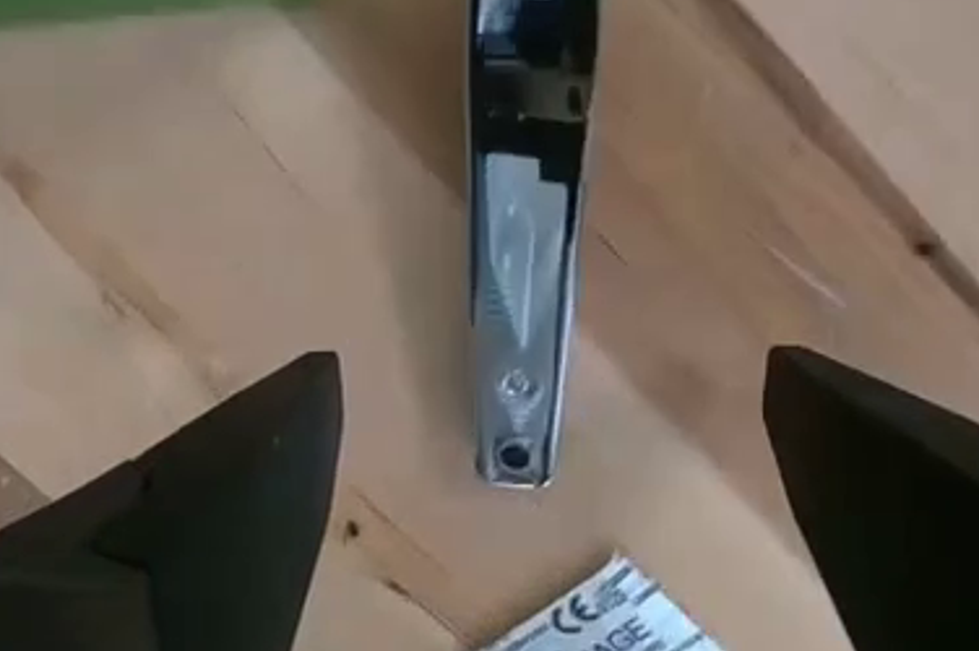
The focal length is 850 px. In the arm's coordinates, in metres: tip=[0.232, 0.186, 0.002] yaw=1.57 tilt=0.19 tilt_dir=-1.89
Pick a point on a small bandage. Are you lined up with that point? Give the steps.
Small bandage: at (589, 639)
Spot straight below the gripper: (573, 356)
Gap right in the picture ≈ 0.004 m
Gap up in the picture ≈ -0.053 m
Picture right, in the arm's axes = (cos(yaw), sin(yaw)) = (cos(1.57), sin(1.57)) = (0.001, 1.000)
Picture up, in the arm's axes = (-sin(yaw), cos(yaw)) = (-1.000, 0.001)
Move = gap right × picture right + gap up × picture up = 0.004 × (0.001, 1.000) + (-0.053) × (-1.000, 0.001) = (0.053, 0.004) m
Goal = tip + move = (0.232, 0.186) + (0.053, 0.004) = (0.285, 0.190) m
Length of the move = √(0.053² + 0.004²) = 0.053 m
Lined up (within 0.02 m)? 0.053 ≥ 0.02, so no
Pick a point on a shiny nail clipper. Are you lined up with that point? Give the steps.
Shiny nail clipper: at (524, 183)
Spot straight below the gripper: (573, 356)
Gap right in the picture ≈ -0.006 m
Gap up in the picture ≈ 0.025 m
Picture right, in the arm's axes = (cos(yaw), sin(yaw)) = (cos(1.57), sin(1.57)) = (0.001, 1.000)
Picture up, in the arm's axes = (-sin(yaw), cos(yaw)) = (-1.000, 0.001)
Move = gap right × picture right + gap up × picture up = -0.006 × (0.001, 1.000) + 0.025 × (-1.000, 0.001) = (-0.025, -0.006) m
Goal = tip + move = (0.232, 0.186) + (-0.025, -0.006) = (0.207, 0.180) m
Length of the move = √((-0.025)² + (-0.006)²) = 0.026 m
Lined up (within 0.02 m)? 0.026 ≥ 0.02, so no
